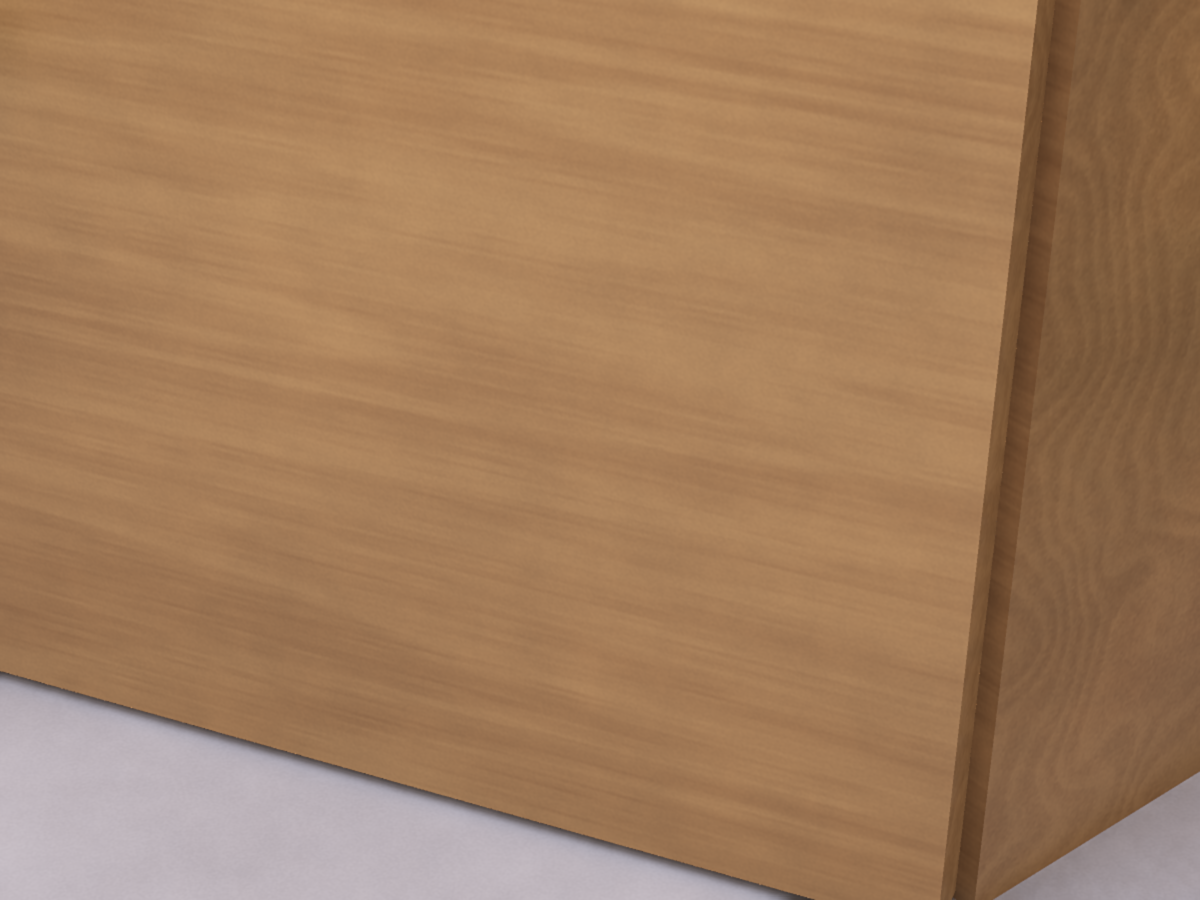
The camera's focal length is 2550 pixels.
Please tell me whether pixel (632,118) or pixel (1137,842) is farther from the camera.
Pixel (1137,842)
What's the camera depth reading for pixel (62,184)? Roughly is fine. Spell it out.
Fifty-one centimetres
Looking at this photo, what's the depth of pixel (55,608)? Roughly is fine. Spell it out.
Fifty-eight centimetres
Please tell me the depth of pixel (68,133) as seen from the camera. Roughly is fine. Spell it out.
Fifty-one centimetres
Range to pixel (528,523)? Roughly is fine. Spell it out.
Fifty-one centimetres
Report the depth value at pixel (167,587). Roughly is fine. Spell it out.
Fifty-six centimetres
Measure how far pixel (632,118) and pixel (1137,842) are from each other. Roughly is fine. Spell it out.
Twenty centimetres
